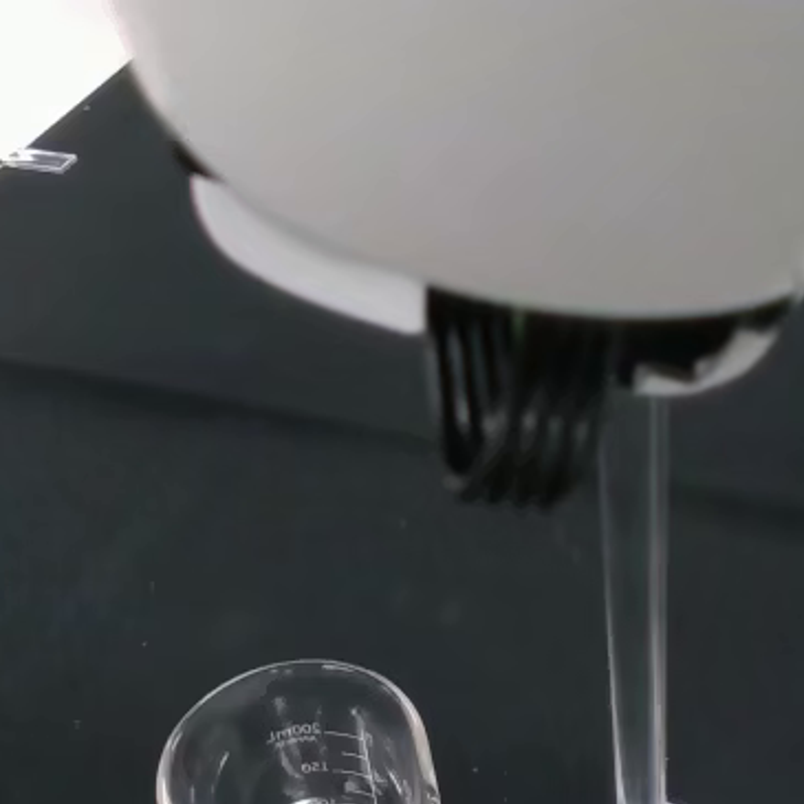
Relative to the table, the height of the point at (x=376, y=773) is 0.057 metres.
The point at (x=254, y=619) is 0.000 metres above the table.
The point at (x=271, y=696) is 0.089 metres above the table.
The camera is 0.361 metres above the table.
